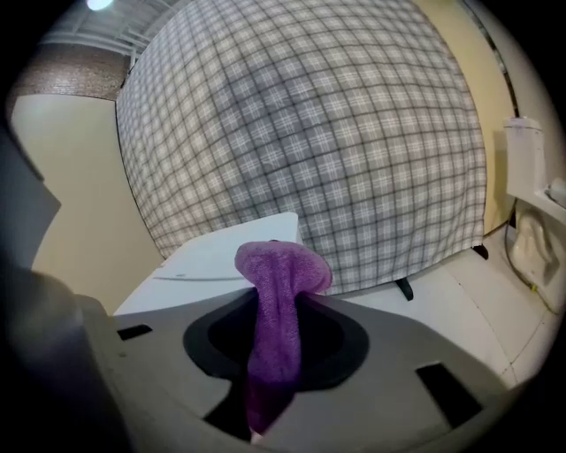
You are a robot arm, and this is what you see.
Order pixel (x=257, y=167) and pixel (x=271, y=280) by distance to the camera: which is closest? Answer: Pixel (x=271, y=280).
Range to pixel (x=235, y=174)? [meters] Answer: Around 0.417 meters.
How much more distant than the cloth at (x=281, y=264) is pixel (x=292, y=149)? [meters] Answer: Around 0.262 meters.
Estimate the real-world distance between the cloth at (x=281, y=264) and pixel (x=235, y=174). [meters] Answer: Around 0.405 meters.
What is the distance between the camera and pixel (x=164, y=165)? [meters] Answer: Around 0.458 meters.
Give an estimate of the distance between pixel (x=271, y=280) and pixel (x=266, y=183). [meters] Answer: Around 0.363 meters.
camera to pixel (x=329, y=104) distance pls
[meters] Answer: Around 0.293 meters.
